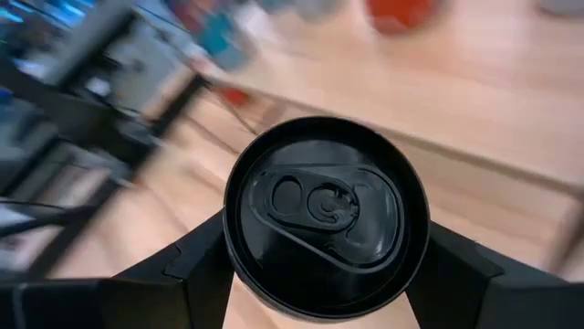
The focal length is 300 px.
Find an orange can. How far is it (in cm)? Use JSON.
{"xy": [398, 15], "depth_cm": 22.2}
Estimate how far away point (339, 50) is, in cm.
27.1
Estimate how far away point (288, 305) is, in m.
0.074
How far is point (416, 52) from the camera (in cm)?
22.6
